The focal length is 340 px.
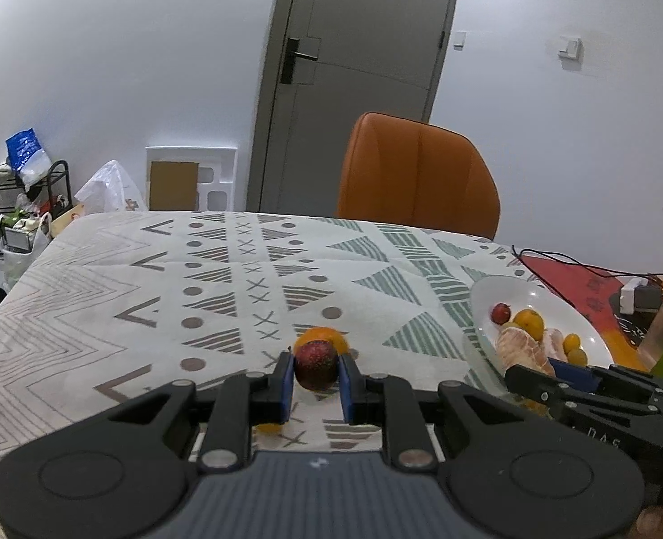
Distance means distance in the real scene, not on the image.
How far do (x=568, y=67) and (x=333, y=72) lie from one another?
3.398 ft

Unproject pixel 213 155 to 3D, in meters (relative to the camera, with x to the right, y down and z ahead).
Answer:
(-0.554, -0.546, 1.456)

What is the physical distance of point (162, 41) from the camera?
3.632ft

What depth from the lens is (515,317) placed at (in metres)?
0.33

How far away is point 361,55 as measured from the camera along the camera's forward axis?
136.4cm

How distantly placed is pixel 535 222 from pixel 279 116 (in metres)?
1.19

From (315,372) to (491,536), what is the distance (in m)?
0.11

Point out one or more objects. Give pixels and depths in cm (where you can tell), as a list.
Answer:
- orange (321, 334)
- dark red fruit (315, 364): 13.6 cm

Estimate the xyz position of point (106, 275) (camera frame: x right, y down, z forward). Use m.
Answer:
(-0.228, 0.004, 0.286)

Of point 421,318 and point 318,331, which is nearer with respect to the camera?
point 318,331

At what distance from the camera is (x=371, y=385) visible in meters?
0.10

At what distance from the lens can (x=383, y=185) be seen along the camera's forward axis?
0.72m

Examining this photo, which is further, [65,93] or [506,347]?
[65,93]

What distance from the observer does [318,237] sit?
0.43m

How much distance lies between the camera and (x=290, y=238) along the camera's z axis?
41.9 centimetres

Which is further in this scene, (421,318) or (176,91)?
(176,91)

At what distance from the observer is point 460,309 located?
1.171 ft

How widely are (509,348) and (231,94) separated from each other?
5.035ft
